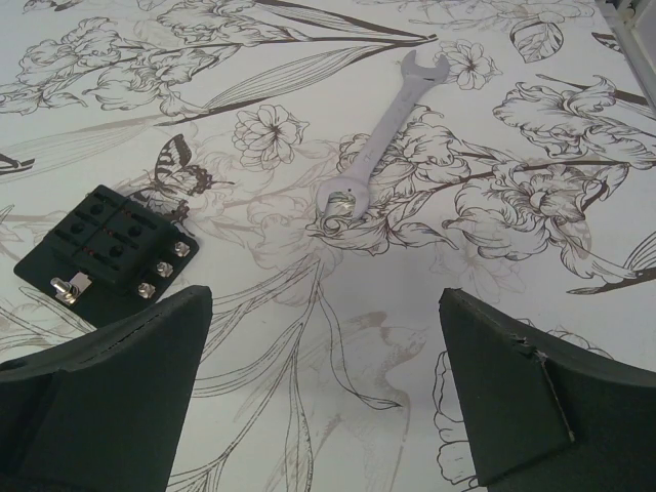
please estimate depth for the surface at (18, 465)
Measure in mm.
63 mm
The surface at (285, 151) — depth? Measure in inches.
11.2 in
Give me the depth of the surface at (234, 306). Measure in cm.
22.7 cm
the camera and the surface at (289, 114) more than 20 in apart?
no
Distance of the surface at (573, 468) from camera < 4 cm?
no
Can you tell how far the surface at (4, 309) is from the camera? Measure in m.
0.226 m
